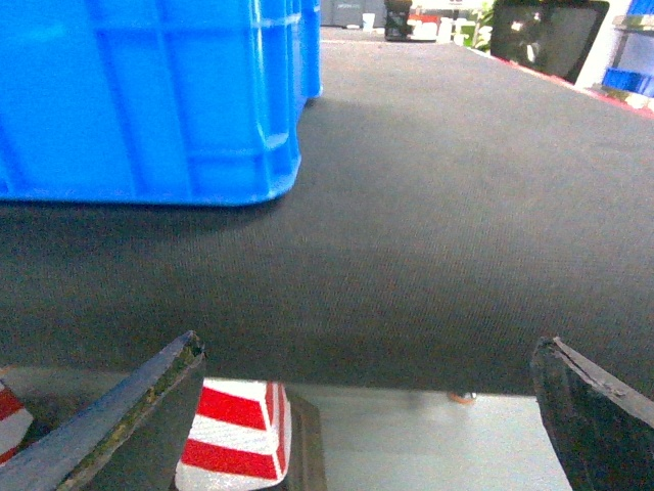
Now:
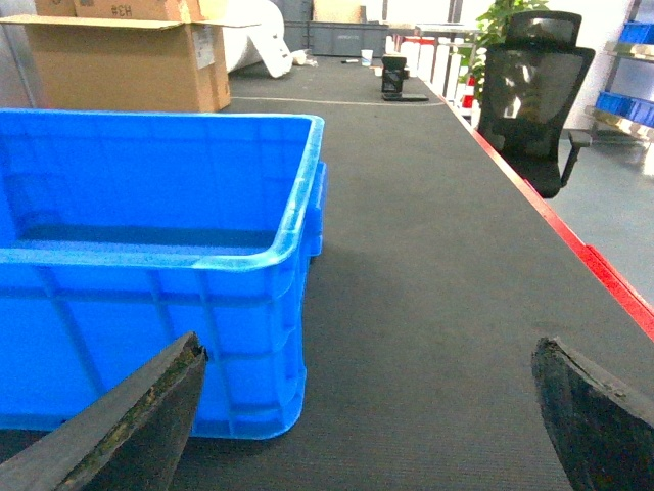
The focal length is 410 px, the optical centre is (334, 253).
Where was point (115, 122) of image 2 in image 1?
out of view
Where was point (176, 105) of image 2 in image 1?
hidden
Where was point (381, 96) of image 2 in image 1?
[385, 39]
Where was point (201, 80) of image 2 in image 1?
out of view
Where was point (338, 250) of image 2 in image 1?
[342, 104]
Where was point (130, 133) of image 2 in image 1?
out of view
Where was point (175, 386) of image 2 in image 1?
on the gripper
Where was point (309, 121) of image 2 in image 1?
out of view
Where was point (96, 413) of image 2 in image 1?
on the gripper
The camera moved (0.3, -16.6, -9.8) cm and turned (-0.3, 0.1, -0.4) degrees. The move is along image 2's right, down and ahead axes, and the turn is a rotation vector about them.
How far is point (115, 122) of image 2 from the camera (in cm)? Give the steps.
In image 1: out of view, so can't triangulate
Depth ≈ 49.0 cm
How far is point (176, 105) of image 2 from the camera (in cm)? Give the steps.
In image 1: hidden, so can't triangulate
Depth ≈ 109.4 cm
